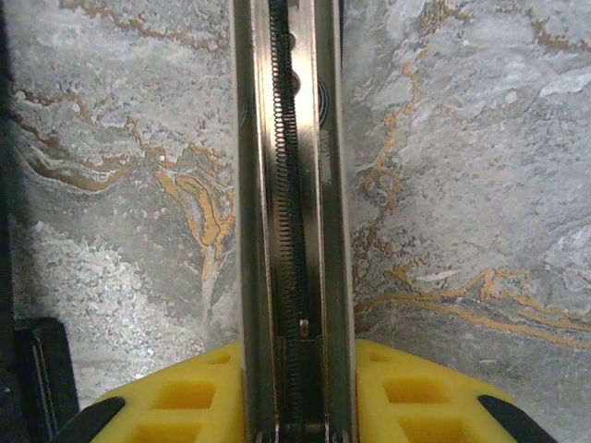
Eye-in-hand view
Can you tell if the surface at (x=50, y=275) is more than 0.048 meters away from the camera? Return a boolean.
True
Depth to the surface at (x=333, y=180), please.
~0.075 meters
Which is the far one, the surface at (x=493, y=85) or the surface at (x=98, y=302)?
The surface at (x=98, y=302)
How far would I have to move to get from the surface at (x=177, y=348) to the surface at (x=333, y=180) in a straight line?
~0.073 meters
The surface at (x=467, y=315) is further than the surface at (x=470, y=403) by how much?
~0.034 meters
How far is the surface at (x=98, y=302) located from the surface at (x=493, y=85)?
~0.130 meters
For this image, determine the depth of the surface at (x=177, y=348).
~0.109 meters
